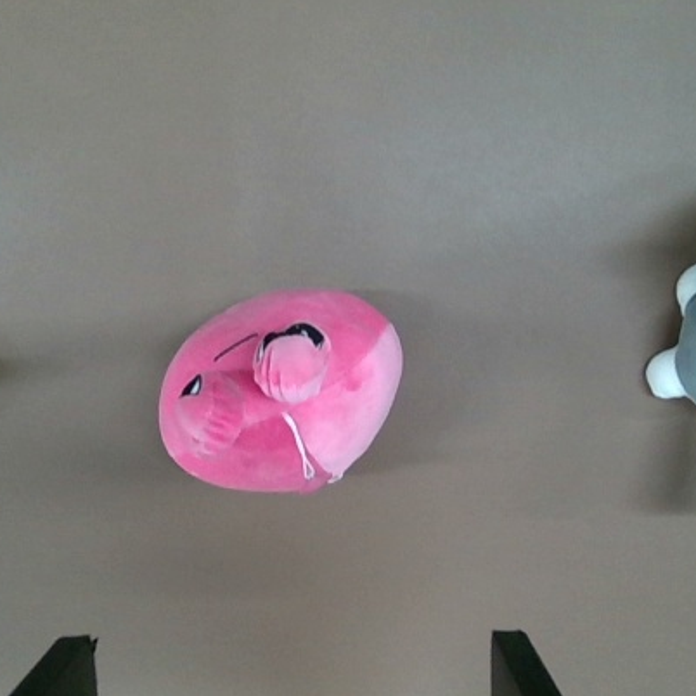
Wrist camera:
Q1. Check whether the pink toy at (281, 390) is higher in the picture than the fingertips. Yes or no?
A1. yes

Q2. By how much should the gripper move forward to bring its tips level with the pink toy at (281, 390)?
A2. 22.9 centimetres

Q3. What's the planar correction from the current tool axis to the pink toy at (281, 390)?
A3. left: 2.0 centimetres; up: 4.0 centimetres

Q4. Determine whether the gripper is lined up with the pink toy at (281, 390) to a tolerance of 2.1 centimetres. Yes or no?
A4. no

